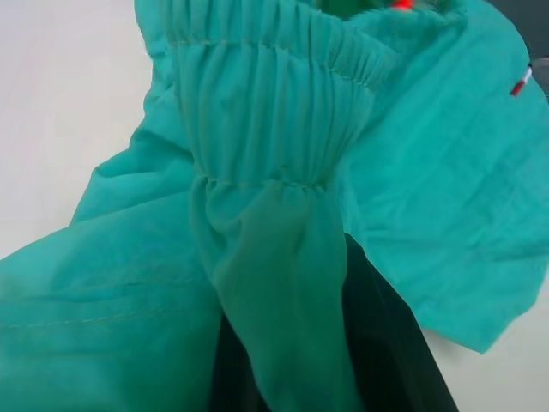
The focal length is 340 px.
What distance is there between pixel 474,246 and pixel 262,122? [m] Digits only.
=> 0.13
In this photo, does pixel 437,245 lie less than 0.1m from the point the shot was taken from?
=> No.
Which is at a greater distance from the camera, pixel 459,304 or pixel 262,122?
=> pixel 459,304
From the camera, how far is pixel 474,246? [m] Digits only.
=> 0.15
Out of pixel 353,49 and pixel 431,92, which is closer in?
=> pixel 353,49
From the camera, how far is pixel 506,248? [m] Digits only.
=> 0.15
